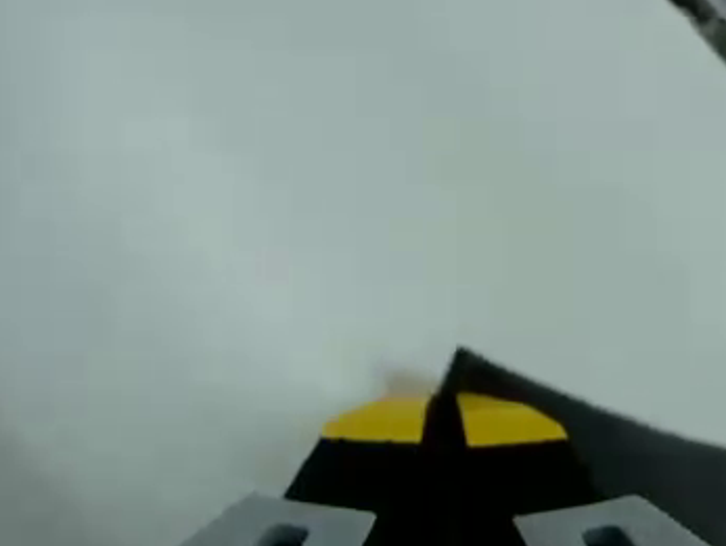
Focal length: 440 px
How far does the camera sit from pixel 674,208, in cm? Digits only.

25

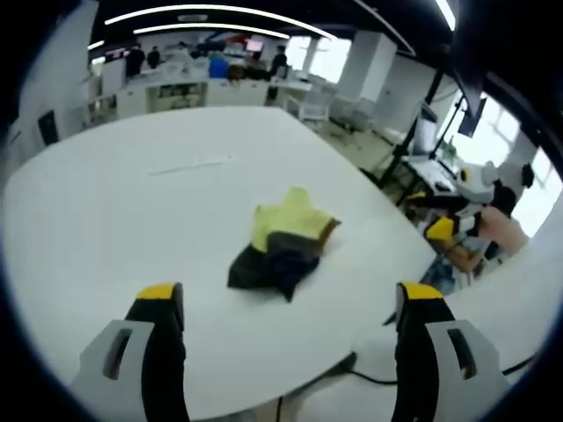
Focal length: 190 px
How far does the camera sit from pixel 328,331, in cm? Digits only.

26

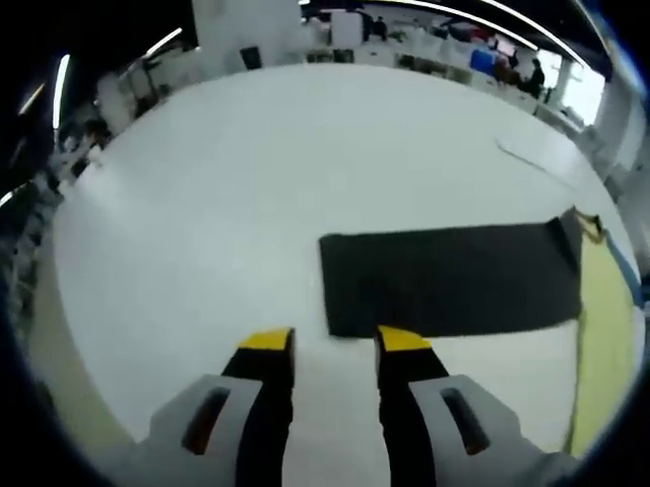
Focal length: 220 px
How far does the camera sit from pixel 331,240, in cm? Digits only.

20

